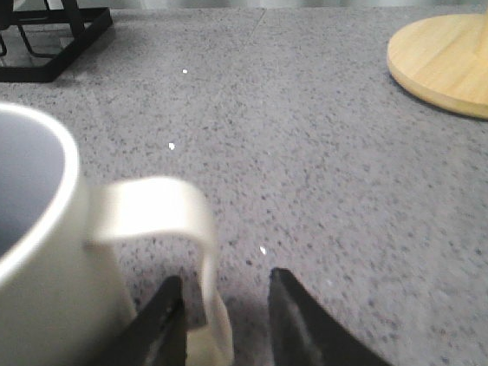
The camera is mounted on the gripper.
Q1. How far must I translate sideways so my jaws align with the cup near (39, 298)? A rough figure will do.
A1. 3 centimetres left.

